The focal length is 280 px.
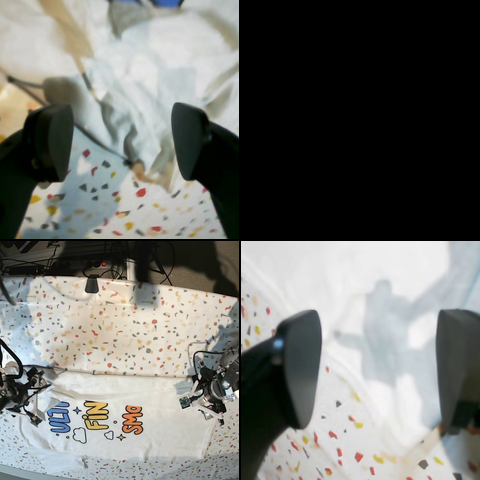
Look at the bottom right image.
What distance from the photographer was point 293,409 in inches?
3.74

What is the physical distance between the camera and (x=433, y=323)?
0.168 m

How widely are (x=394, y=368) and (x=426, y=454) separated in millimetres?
70

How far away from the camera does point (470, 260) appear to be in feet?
0.456

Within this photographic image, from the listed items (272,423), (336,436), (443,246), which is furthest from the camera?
(336,436)

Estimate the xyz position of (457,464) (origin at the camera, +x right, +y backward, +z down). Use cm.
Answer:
(6.8, -19.1, 7.3)

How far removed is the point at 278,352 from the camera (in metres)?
0.089

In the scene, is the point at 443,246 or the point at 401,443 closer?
the point at 443,246

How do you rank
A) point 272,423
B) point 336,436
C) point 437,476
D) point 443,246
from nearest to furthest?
1. point 272,423
2. point 443,246
3. point 437,476
4. point 336,436

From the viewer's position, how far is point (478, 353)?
3.11 inches

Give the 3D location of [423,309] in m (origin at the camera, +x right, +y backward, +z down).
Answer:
(0.039, -0.169, -0.032)

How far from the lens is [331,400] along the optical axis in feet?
0.901

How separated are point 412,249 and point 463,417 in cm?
11.3

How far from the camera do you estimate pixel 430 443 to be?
0.664ft

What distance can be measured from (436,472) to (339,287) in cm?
15.9

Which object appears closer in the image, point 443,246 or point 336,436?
point 443,246

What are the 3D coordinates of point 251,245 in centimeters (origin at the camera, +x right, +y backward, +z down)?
(-10.7, -28.0, -11.4)

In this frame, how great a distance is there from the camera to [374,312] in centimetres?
19.8

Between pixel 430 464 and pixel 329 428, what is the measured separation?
0.395 feet

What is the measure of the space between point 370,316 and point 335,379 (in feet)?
0.265

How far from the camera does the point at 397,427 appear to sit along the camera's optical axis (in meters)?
0.222

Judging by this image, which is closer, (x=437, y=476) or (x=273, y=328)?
(x=437, y=476)

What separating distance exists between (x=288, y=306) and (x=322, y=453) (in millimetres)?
167
